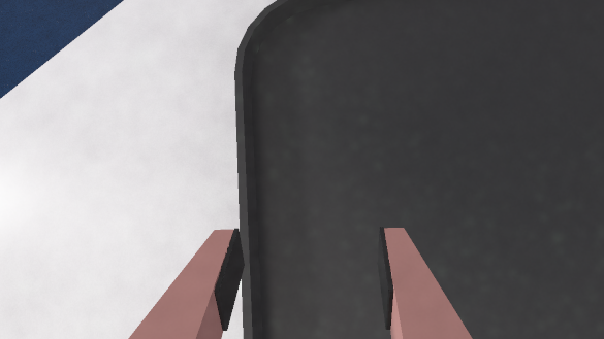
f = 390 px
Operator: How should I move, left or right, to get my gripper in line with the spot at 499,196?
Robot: right
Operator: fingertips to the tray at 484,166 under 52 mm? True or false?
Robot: false
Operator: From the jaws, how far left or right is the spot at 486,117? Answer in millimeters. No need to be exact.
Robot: right by 95 mm
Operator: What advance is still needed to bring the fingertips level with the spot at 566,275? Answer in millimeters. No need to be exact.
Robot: approximately 33 mm
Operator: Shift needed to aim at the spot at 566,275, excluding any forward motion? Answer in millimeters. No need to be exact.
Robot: right by 121 mm, then down by 52 mm
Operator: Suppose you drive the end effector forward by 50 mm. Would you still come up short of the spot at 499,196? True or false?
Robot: true
